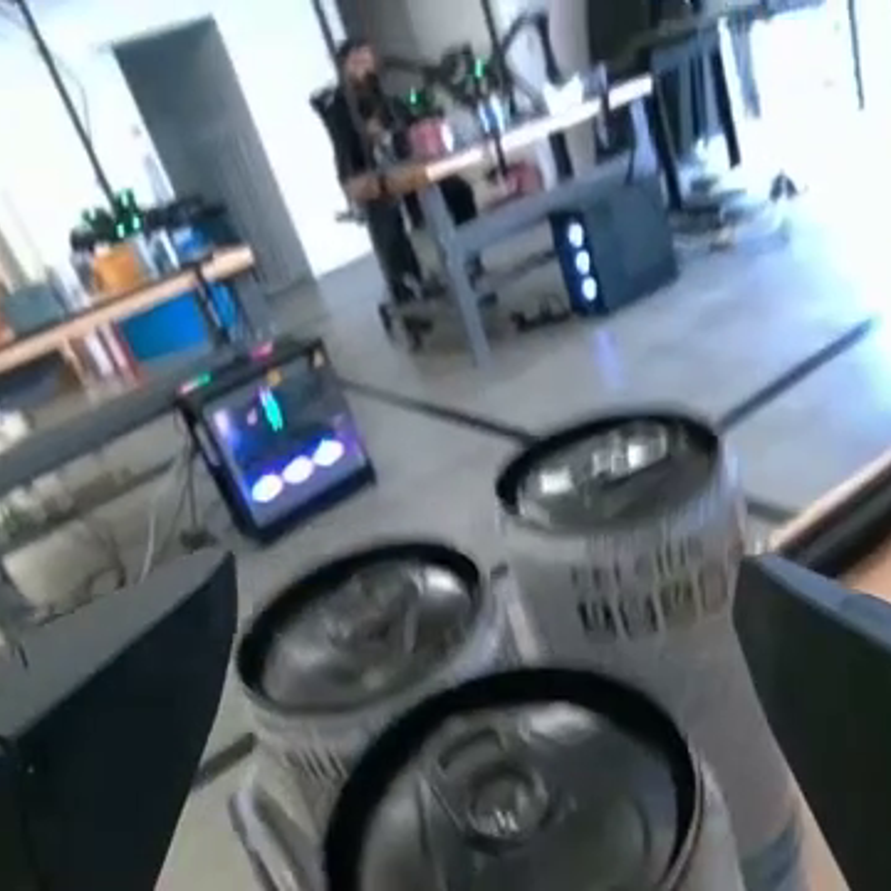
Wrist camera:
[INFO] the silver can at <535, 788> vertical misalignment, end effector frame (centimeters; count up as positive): -2.7
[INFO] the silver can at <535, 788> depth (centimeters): 11.2
